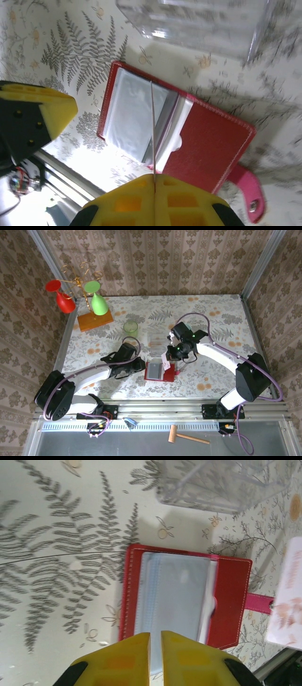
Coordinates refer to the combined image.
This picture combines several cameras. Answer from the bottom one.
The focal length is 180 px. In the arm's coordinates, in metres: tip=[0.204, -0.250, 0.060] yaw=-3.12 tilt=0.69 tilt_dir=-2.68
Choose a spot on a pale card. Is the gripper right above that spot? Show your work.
Pale card: pixel (287, 596)
Spot straight below the gripper: (120, 615)
Gap right in the picture ≈ 0.097 m
Gap up in the picture ≈ 0.010 m
Picture right, in the arm's axes = (cos(yaw), sin(yaw)) = (cos(-3.12), sin(-3.12)) = (-1.000, -0.022)
Picture up, in the arm's axes = (-sin(yaw), cos(yaw)) = (0.022, -1.000)
Move = gap right * picture right + gap up * picture up = 0.097 * (-1.000, -0.022) + 0.010 * (0.022, -1.000) = (-0.097, -0.012) m
New position = tip + move = (0.204, -0.250) + (-0.097, -0.012) = (0.107, -0.262) m
Distance to move = sqrt((-0.097)^2 + (-0.012)^2) = 0.098 m
Lined up (within 0.02 m)? 0.098 >= 0.02, so no
